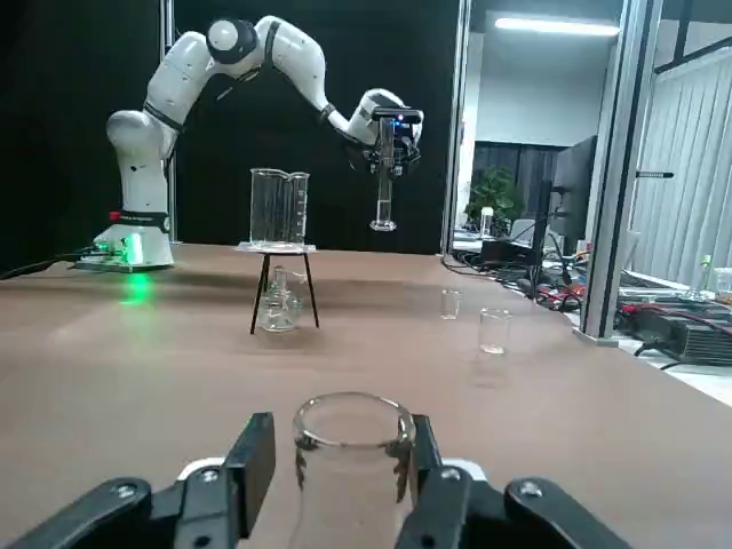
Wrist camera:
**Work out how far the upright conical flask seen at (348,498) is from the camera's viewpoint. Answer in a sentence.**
The distance from the camera to the upright conical flask seen at (348,498) is 13.4 centimeters.

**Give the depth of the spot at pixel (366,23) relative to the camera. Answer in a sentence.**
The estimated depth of the spot at pixel (366,23) from the camera is 169.1 centimeters.

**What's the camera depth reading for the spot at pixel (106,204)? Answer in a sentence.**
The camera sees the spot at pixel (106,204) at a depth of 130.3 centimeters.

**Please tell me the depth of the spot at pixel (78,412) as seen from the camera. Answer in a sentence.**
The camera sees the spot at pixel (78,412) at a depth of 40.9 centimeters.

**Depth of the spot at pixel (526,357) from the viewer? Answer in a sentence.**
The camera sees the spot at pixel (526,357) at a depth of 64.5 centimeters.

